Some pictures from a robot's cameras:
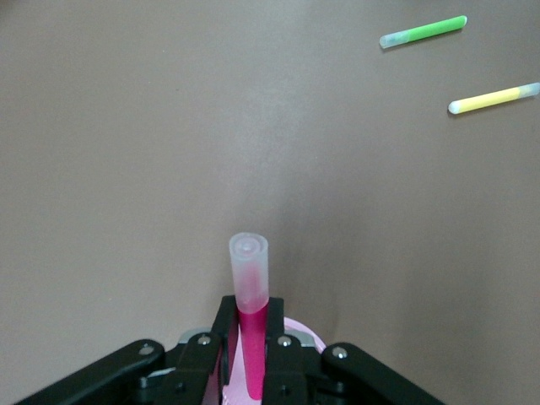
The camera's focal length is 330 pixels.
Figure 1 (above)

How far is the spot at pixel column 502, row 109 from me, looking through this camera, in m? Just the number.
0.413

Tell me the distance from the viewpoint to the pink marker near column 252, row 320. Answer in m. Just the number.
0.143

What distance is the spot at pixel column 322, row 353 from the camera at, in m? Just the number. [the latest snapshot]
0.113

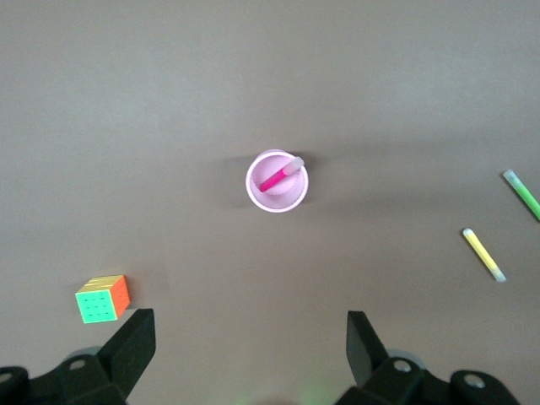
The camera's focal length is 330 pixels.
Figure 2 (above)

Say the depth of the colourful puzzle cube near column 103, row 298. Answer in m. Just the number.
0.561

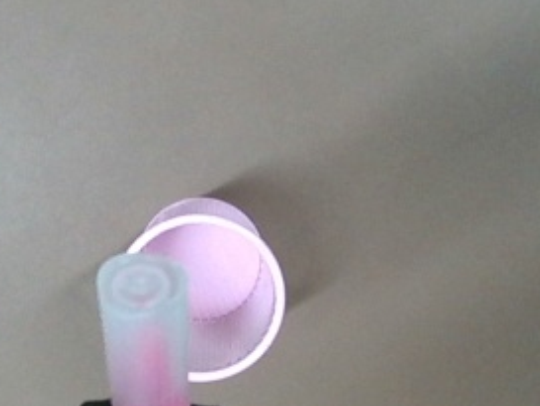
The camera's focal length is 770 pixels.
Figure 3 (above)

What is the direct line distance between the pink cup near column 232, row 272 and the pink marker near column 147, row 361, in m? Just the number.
0.364

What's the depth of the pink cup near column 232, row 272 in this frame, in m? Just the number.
0.493

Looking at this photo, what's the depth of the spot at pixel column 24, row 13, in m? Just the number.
0.467

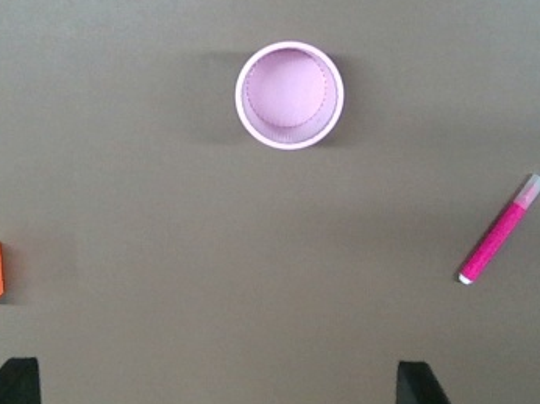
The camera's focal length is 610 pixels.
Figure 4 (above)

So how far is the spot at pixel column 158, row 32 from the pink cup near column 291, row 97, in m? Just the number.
0.145

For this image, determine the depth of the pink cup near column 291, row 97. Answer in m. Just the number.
0.594

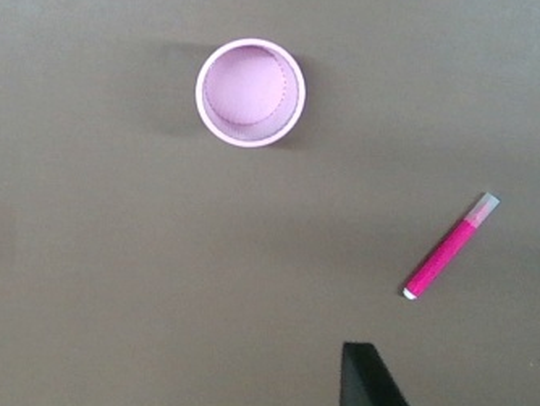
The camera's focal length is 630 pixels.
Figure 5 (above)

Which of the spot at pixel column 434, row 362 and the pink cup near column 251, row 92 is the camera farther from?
spot at pixel column 434, row 362

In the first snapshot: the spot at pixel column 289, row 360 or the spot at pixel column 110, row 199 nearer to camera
spot at pixel column 289, row 360

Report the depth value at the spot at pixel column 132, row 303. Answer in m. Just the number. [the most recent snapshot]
0.658

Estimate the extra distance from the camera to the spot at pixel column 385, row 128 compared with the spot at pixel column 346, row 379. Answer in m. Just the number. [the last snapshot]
0.474

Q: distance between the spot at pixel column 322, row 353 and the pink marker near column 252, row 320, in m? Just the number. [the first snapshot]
0.040

